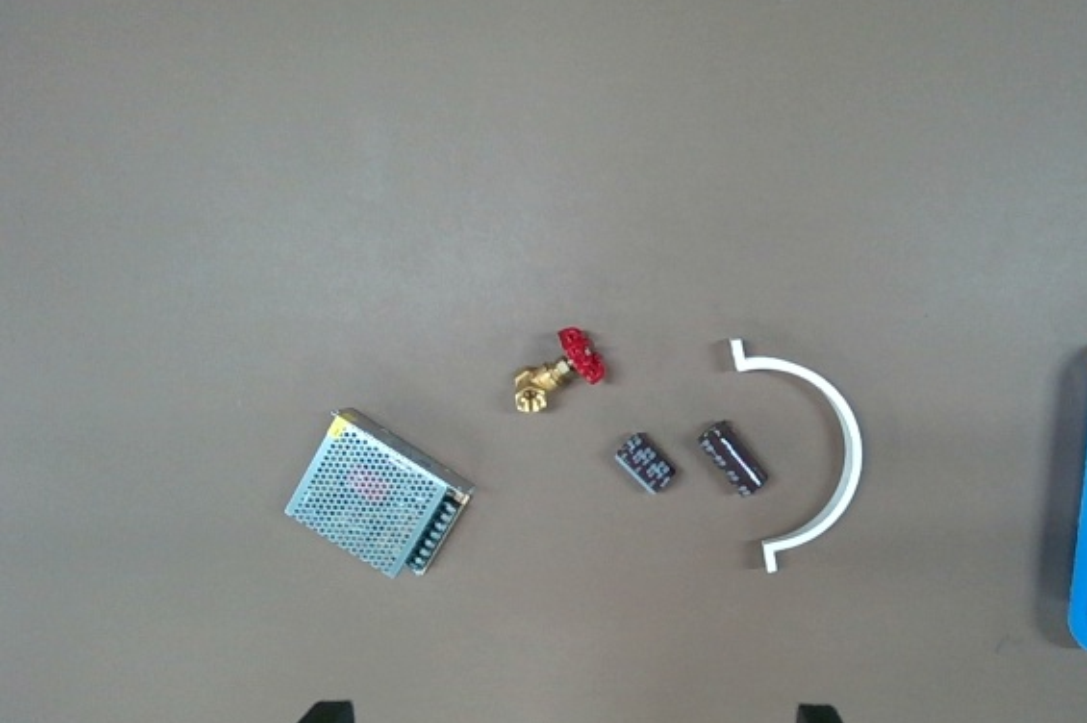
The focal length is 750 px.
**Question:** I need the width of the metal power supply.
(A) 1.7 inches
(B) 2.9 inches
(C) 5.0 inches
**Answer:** (C) 5.0 inches

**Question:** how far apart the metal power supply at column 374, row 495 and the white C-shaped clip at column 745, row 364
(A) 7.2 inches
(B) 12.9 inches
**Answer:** (B) 12.9 inches

